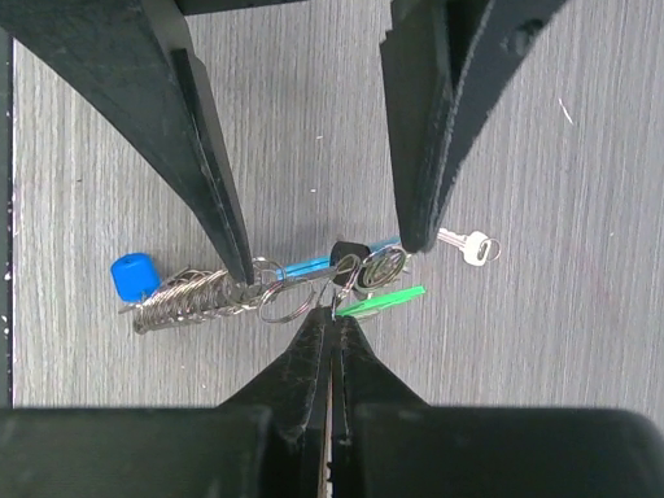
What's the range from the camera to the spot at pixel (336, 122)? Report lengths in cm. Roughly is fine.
About 33 centimetres from the camera.

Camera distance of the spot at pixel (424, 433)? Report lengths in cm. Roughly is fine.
Its depth is about 3 centimetres.

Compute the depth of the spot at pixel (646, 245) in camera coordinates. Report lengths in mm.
Maybe 431 millimetres.

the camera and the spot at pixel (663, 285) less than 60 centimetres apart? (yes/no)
yes

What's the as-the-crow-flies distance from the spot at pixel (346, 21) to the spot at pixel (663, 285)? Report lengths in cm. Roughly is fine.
~35 centimetres

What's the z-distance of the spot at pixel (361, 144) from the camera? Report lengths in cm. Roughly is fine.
The spot at pixel (361, 144) sits about 34 centimetres away.

